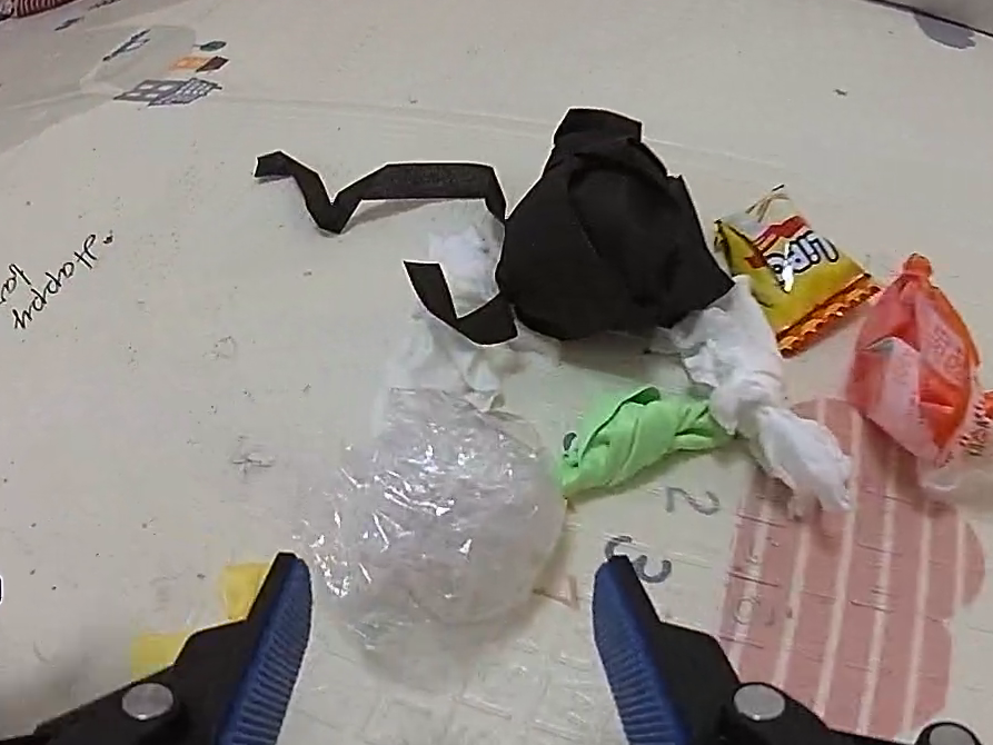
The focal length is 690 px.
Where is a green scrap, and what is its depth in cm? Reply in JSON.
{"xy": [631, 443], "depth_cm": 24.2}
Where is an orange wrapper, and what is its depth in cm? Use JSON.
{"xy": [925, 376], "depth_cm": 20.7}
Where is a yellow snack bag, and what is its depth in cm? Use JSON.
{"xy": [792, 276], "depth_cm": 27.8}
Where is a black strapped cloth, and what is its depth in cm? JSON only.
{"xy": [608, 254], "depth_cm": 24.9}
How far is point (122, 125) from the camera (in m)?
0.487
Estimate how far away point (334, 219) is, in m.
0.355
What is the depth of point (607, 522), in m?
0.247
